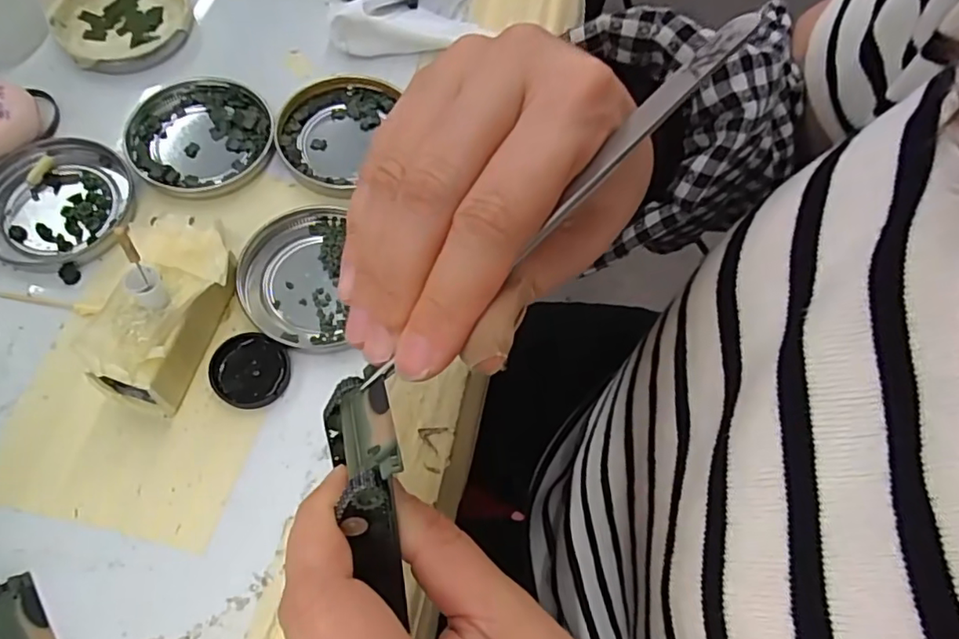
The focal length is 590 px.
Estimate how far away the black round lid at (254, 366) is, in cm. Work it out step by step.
Edge pixels: (208, 371), (290, 371)
Physical size ≈ 3.8 cm
Apparent size = 290 - 208 = 82 px
Depth = focal length * physical size / apparent size = 590 * 3.8 / 82 = 27.3 cm
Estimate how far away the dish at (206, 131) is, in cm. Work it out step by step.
Edge pixels: (123, 137), (272, 137)
Physical size ≈ 8.3 cm
Apparent size = 272 - 123 = 149 px
Depth = focal length * physical size / apparent size = 590 * 8.3 / 149 = 32.9 cm
